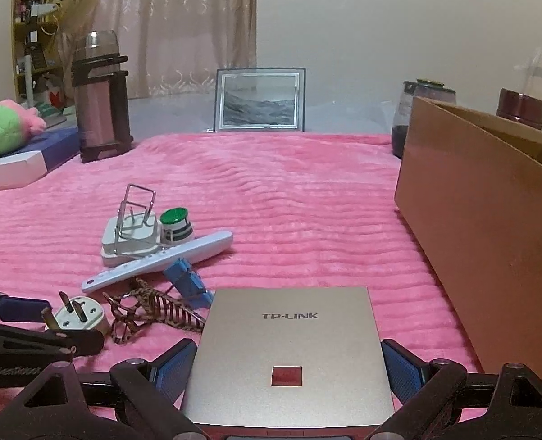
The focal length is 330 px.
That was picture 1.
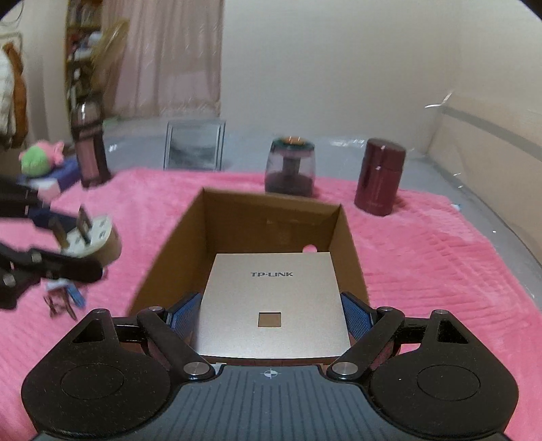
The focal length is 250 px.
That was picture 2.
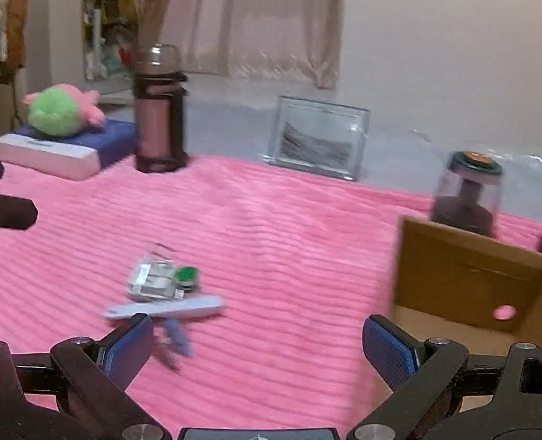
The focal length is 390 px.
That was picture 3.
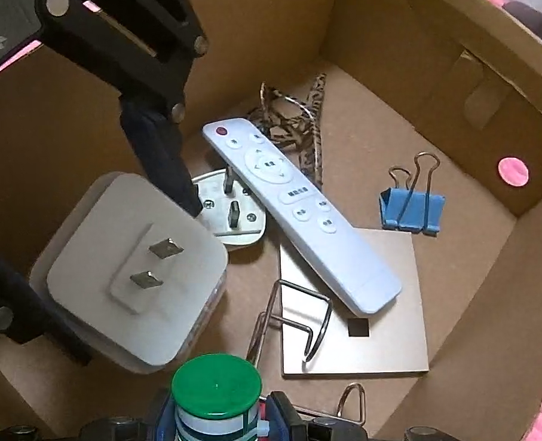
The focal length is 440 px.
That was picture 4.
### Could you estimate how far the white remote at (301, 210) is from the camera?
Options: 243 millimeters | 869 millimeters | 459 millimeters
243 millimeters

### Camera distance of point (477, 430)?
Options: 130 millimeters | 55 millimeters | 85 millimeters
130 millimeters

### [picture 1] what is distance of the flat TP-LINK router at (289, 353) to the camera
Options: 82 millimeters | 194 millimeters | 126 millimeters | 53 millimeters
126 millimeters

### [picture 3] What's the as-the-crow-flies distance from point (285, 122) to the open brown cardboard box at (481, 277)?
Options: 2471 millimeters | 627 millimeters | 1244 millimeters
627 millimeters

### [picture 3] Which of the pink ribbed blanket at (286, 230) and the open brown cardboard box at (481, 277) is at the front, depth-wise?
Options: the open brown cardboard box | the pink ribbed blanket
the open brown cardboard box

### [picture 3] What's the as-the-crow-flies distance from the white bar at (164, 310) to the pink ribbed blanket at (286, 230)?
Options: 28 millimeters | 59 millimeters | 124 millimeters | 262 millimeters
262 millimeters

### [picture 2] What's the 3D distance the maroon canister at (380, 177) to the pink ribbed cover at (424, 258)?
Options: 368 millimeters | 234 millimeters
234 millimeters

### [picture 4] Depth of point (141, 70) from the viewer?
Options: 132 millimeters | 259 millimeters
132 millimeters

